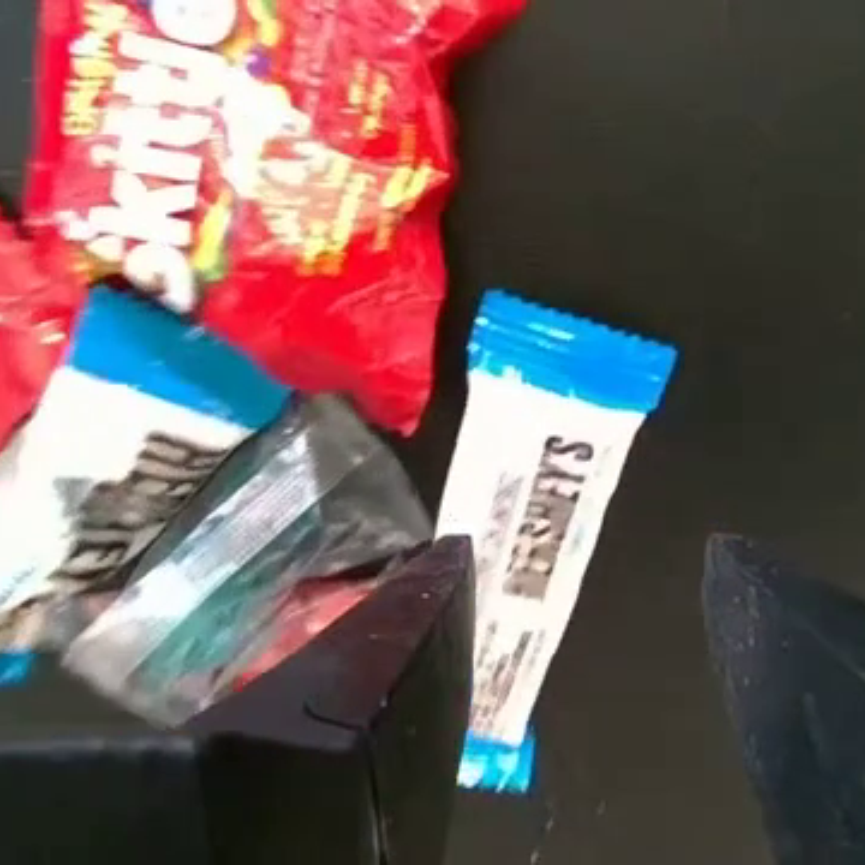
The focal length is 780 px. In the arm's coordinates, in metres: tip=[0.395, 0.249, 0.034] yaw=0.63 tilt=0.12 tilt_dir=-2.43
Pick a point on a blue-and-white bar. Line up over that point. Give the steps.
Blue-and-white bar: at (537, 517)
Spot straight below the gripper: (608, 481)
Gap right in the picture ≈ -0.012 m
Gap up in the picture ≈ -0.006 m
Picture right, in the arm's axes = (cos(yaw), sin(yaw)) = (cos(0.63), sin(0.63)) = (0.808, 0.589)
Picture up, in the arm's axes = (-sin(yaw), cos(yaw)) = (-0.589, 0.808)
Move = gap right * picture right + gap up * picture up = -0.012 * (0.808, 0.589) + (-0.006) * (-0.589, 0.808) = (-0.006, -0.012) m
Target = tip + move = (0.395, 0.249) + (-0.006, -0.012) = (0.389, 0.237) m
Length of the move = sqrt((-0.006)^2 + (-0.012)^2) = 0.013 m
Lined up before moving (within 0.02 m)? 0.013 < 0.02, so yes
